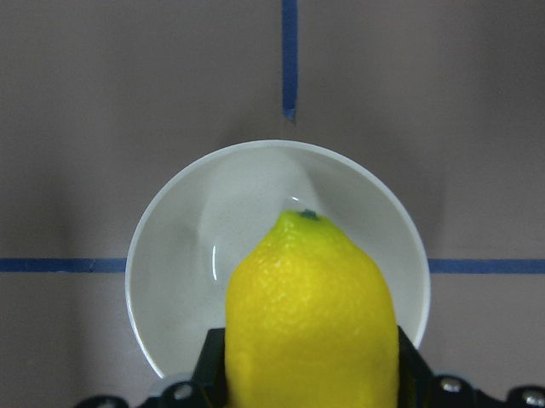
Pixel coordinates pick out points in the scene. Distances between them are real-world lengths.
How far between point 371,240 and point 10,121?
0.821 ft

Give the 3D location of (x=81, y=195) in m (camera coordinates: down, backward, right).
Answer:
(-0.006, -0.269, -0.131)

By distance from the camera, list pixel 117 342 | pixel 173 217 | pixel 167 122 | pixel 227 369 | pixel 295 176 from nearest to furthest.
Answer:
pixel 227 369 → pixel 173 217 → pixel 295 176 → pixel 167 122 → pixel 117 342

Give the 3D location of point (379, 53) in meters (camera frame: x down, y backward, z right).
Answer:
(-0.094, -0.246, 0.065)

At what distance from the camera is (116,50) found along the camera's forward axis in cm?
25.6

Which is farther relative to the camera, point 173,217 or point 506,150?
point 506,150

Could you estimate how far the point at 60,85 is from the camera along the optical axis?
261mm

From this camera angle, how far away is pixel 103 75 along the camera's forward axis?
25.8 cm

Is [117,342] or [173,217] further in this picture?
[117,342]

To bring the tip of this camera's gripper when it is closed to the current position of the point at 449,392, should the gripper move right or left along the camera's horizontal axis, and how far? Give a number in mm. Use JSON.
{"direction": "right", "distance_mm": 36}

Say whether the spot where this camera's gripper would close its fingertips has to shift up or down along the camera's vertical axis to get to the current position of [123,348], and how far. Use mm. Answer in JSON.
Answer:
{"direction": "down", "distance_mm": 46}

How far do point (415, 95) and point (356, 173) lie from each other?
0.08 meters

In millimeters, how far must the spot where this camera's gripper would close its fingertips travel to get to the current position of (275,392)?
47

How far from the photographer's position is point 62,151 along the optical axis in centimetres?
26.6

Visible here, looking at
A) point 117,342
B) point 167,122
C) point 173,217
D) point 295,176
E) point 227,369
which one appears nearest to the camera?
point 227,369

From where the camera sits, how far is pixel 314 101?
0.25 m

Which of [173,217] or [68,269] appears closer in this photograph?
[173,217]

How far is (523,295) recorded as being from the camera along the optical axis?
260 mm

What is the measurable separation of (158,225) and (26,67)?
0.15 metres

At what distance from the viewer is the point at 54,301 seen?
0.921 feet

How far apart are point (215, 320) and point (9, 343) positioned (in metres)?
0.16

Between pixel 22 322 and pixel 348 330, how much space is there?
0.877 ft

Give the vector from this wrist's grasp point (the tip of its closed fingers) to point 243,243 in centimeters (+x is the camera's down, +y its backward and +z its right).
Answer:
(-3.2, -9.7, -3.2)

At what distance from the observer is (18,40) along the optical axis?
0.26 metres

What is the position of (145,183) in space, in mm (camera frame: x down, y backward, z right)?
(-14, -266, -87)

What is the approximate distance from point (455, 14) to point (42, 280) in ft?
1.07

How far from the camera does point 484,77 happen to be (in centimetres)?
24.4
